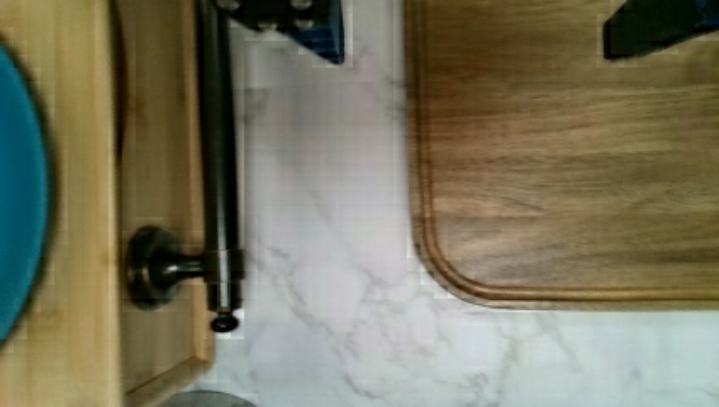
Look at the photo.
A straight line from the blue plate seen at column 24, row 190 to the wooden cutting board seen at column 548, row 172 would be 0.317m long.
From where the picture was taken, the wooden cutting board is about 0.365m away.
